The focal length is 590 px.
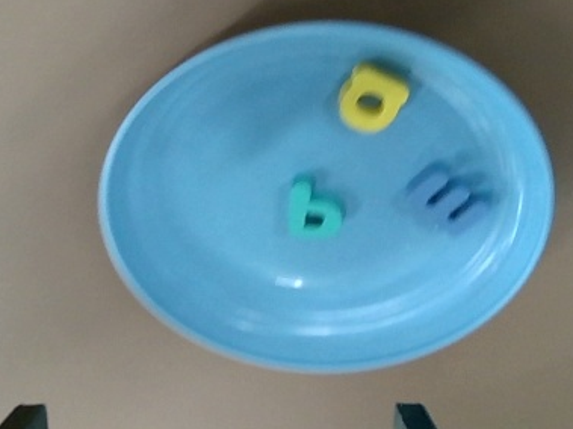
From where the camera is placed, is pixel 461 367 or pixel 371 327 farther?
pixel 461 367

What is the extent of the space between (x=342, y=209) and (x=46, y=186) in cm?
14.3

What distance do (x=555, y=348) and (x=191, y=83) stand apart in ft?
0.85

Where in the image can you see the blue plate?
(180, 265)

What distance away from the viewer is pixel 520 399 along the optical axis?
1.243 feet

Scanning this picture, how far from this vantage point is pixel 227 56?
211 millimetres

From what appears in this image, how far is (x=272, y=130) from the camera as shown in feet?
0.82

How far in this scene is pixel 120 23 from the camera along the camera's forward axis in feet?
0.74

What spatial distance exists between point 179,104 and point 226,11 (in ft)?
0.14

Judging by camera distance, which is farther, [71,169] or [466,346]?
[466,346]

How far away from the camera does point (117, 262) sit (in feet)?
0.89

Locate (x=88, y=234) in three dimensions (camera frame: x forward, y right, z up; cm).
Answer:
(29.8, -10.2, -1.0)

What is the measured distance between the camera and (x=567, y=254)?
0.984 feet

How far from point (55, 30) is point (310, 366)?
8.28 inches

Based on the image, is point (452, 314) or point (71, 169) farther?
point (452, 314)

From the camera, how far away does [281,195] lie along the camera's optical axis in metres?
0.27

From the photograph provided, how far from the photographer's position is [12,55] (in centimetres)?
23.5

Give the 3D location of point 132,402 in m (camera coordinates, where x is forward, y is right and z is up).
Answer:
(0.392, -0.104, -0.126)
